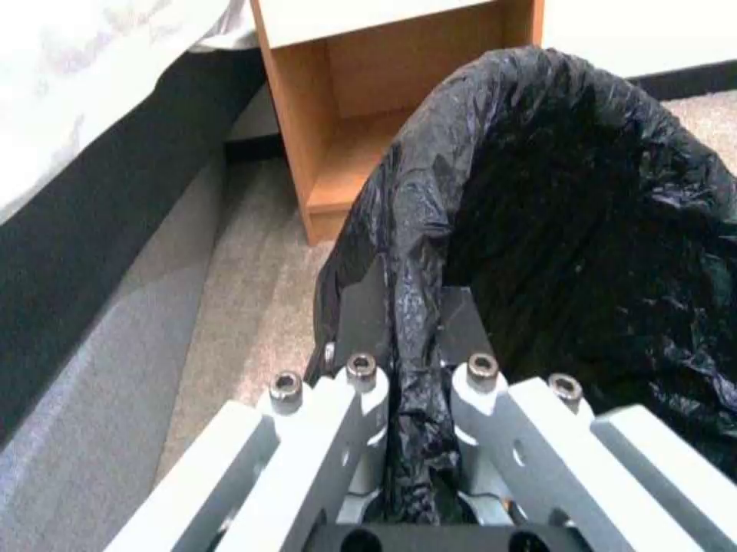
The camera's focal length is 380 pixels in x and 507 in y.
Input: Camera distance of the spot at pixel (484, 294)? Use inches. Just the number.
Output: 8
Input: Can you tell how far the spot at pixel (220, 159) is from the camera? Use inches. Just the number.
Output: 36
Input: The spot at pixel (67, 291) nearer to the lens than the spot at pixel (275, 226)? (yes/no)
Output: Yes.
